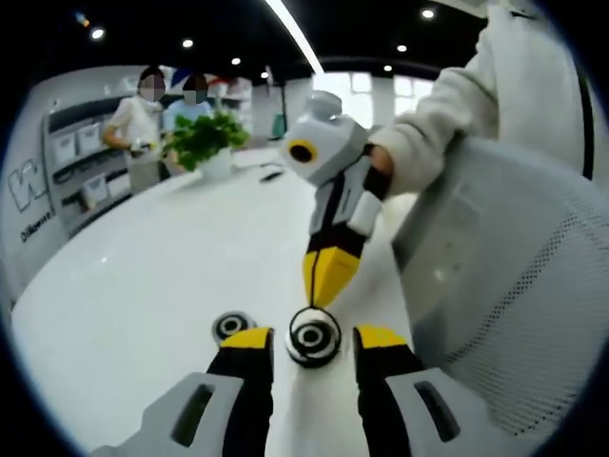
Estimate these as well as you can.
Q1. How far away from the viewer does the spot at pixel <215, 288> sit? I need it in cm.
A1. Estimated at 22.7 cm.

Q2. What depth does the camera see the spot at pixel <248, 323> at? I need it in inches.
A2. Looks like 6.4 in.

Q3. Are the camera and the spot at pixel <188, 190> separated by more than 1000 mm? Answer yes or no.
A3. no

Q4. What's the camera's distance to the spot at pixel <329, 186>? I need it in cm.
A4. 20.4 cm, roughly.

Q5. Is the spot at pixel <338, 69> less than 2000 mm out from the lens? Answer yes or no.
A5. no

